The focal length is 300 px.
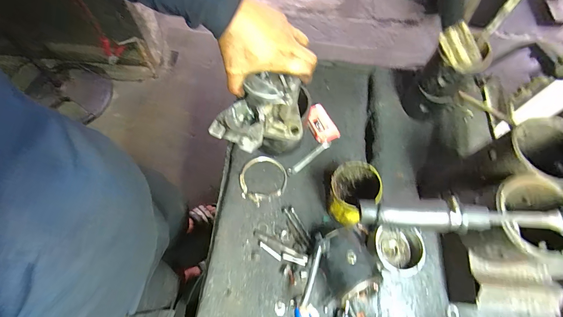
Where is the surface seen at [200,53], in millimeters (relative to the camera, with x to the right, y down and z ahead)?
(-398, -514, 1455)

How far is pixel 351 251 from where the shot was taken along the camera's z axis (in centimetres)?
43.0

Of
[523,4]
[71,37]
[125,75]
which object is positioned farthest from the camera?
[523,4]

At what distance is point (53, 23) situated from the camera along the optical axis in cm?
115.7

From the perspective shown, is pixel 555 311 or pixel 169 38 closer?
pixel 555 311

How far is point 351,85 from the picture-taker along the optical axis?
0.63m

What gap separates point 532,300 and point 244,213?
0.44 metres

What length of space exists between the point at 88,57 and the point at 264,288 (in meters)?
1.35

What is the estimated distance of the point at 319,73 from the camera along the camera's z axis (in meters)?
0.63

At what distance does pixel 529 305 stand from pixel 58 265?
558 mm

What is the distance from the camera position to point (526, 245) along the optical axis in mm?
296

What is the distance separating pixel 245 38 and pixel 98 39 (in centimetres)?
113.2

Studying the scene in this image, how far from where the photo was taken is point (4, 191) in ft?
0.73

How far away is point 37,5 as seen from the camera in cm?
109.9

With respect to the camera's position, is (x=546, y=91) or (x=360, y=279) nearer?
(x=360, y=279)

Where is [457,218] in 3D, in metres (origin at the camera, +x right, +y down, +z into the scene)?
(0.175, 0.060, 0.296)

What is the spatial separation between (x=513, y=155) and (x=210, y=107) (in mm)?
1207

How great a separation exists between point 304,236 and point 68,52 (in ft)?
4.55

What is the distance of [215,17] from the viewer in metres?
0.35

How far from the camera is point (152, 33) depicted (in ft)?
4.19

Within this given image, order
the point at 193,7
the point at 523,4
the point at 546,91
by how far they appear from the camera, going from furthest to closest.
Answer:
the point at 523,4 → the point at 546,91 → the point at 193,7

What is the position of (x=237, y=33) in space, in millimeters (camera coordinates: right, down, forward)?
(-55, -154, 366)

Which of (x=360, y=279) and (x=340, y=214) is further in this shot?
(x=340, y=214)
